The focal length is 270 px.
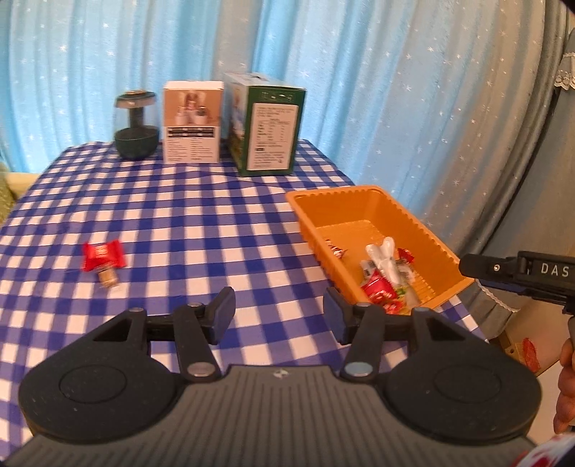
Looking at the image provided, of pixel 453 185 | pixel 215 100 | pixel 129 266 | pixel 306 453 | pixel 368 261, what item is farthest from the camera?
pixel 453 185

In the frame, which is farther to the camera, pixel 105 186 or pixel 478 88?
pixel 478 88

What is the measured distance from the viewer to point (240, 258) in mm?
387

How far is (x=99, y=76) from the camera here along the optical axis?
0.668 metres

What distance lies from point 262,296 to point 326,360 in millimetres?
116

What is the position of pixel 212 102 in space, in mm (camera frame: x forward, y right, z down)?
(521, -145, -269)

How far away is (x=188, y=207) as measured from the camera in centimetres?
45.5

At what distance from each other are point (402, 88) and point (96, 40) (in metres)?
1.057

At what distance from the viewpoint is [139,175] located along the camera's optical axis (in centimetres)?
52.3

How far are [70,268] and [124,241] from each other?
0.100 metres

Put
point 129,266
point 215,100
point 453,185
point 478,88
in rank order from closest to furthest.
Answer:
point 129,266 < point 215,100 < point 478,88 < point 453,185

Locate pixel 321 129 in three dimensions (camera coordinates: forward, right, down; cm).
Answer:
(84.8, 13.7, -32.7)

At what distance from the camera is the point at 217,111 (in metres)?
0.536

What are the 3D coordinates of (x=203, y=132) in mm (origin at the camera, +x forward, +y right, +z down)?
(558, -172, -212)

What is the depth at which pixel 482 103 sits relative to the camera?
771 millimetres

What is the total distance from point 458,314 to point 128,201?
1.987 feet

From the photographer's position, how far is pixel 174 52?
0.670m

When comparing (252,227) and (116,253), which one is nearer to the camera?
(116,253)

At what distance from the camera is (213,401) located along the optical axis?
4.8 cm

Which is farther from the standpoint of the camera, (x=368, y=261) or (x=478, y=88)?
(x=478, y=88)

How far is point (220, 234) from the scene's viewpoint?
1.371 feet

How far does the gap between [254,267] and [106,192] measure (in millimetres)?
345

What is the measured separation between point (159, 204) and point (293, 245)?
0.250 m
